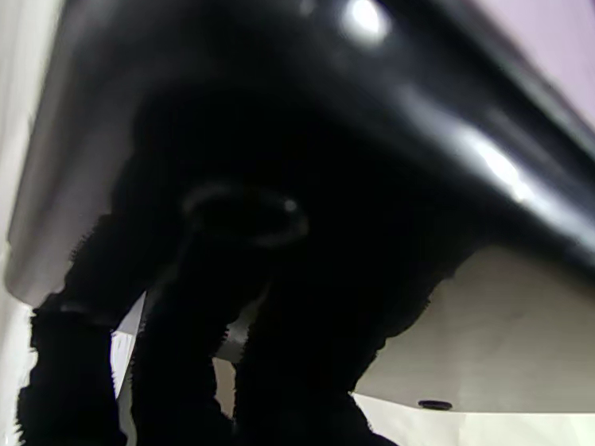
> What depth would a depth sensor at the camera report for the point at (476, 425)? Give it in inches. Roughly is fine.
18 inches
> What depth would a depth sensor at the camera report for the point at (413, 437)? Give it in inches. Roughly is fine.
18 inches
> What depth would a depth sensor at the camera report for the point at (1, 91)? Give it in inches. Roughly is fine.
7 inches
> What depth would a depth sensor at the camera report for the point at (21, 135)? Give it in inches. Roughly is fine.
8 inches
> What depth would a depth sensor at the camera report for the point at (10, 178)? Give it in inches. Roughly is fine.
8 inches
